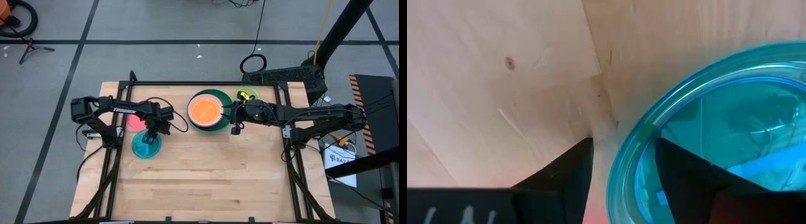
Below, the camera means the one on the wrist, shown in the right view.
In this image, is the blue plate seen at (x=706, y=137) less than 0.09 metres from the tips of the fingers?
yes
